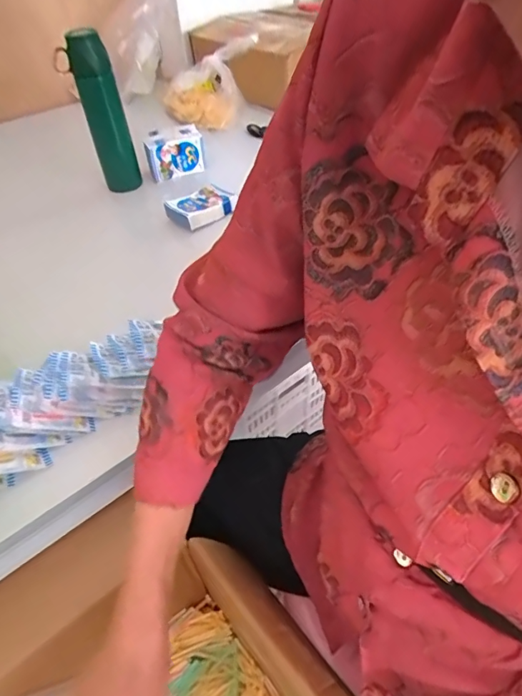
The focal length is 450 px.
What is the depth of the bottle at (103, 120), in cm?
87.4
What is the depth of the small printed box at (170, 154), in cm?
92.8
